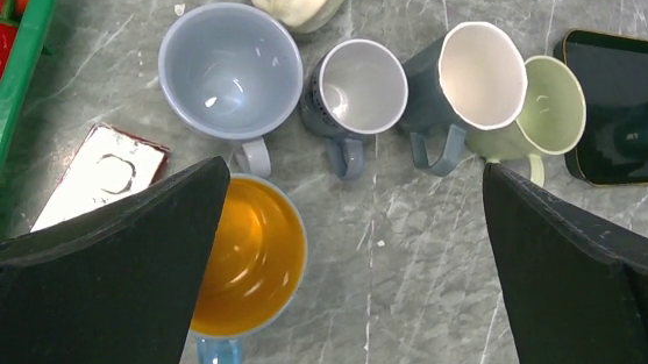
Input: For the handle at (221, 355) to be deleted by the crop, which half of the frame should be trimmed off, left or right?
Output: left
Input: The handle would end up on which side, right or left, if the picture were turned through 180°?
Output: right
